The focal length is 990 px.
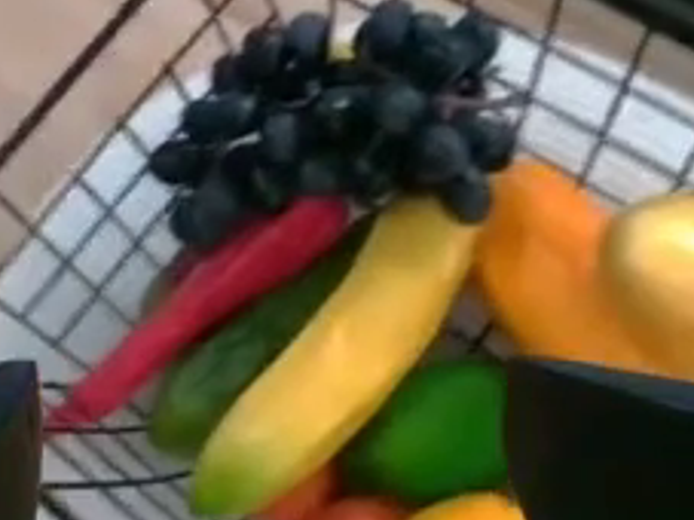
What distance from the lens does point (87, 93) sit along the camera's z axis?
1.487ft

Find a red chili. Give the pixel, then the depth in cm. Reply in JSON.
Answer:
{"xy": [221, 282], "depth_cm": 36.0}

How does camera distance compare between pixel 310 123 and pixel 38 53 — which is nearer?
pixel 310 123

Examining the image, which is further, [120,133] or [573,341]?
[120,133]

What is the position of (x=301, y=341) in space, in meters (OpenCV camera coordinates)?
(-0.016, 0.027, 0.332)

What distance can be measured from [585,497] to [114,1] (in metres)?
0.42

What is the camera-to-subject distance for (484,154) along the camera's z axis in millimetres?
329

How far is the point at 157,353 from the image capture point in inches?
14.33

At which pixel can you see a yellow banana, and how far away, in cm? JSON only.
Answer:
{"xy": [343, 341], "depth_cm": 33.2}

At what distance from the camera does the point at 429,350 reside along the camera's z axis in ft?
1.31

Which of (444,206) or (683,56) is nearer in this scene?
(444,206)

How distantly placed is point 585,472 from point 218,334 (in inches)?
11.13

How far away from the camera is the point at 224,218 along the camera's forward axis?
1.173 feet

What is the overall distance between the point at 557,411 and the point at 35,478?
0.05 metres

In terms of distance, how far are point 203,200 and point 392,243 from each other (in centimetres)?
7.0

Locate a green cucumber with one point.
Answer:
(239, 377)

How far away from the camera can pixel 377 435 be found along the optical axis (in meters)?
0.35

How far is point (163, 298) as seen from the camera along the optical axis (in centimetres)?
37.9

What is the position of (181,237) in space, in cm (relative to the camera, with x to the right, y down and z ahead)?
(-6.3, -0.9, 37.4)

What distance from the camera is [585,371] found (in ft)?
0.34
